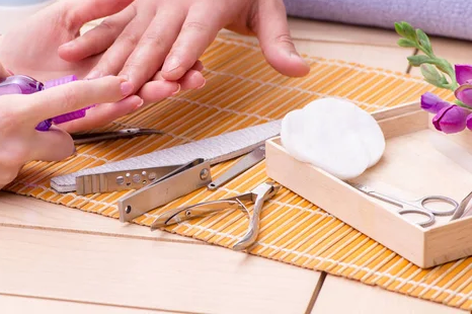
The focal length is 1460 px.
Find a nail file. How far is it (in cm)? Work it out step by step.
Position in the image: (182, 154)
Endpoints: (51, 184), (280, 128)
Apparent span = √((280 − 51)² + (184 − 128)²) = 236 px
Physical span ≈ 14.9 cm
Depth = focal length × physical span / apparent span = 1460 × 14.9 / 236 = 92.2 cm
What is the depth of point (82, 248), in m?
0.839
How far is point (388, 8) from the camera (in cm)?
114.4
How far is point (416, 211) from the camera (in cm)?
82.1
